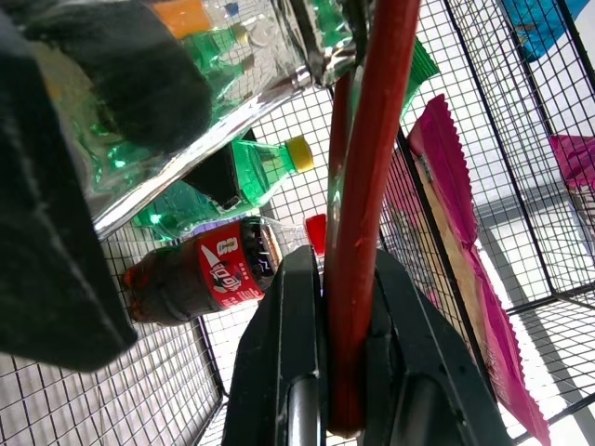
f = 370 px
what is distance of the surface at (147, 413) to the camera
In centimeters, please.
24 centimeters
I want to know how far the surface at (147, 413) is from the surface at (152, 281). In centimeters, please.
9 centimeters
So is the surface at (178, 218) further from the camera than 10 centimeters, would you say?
yes
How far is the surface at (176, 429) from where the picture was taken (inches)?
11 inches
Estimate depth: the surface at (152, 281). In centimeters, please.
25 centimeters
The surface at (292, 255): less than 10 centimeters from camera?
yes
